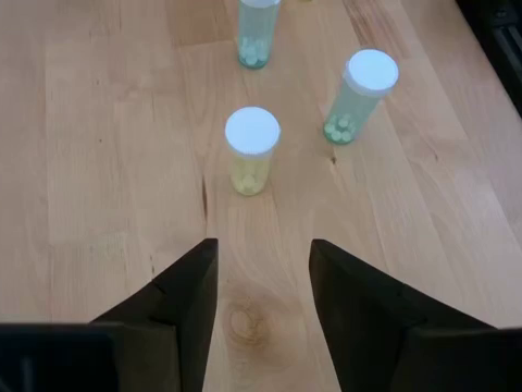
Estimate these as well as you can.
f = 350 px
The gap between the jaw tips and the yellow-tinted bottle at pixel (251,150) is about 75mm.
